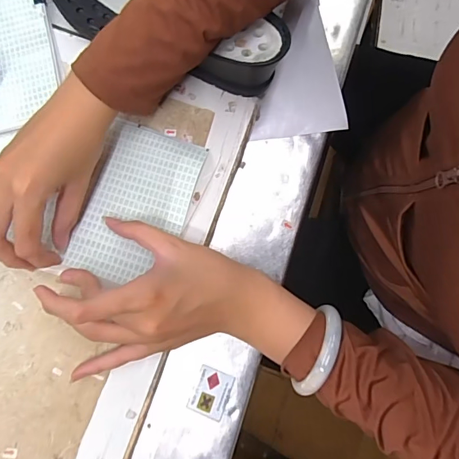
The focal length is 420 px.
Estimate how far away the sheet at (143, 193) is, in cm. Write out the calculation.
Edges: (168, 136), (105, 284)
True span: about 14.3 cm
Apparent span = sqrt((168 - 105)^2 + (284 - 136)^2) = 161 px
Distance from the camera = focal length * true span / apparent span = 420 * 14.3 / 161 = 37.3 cm
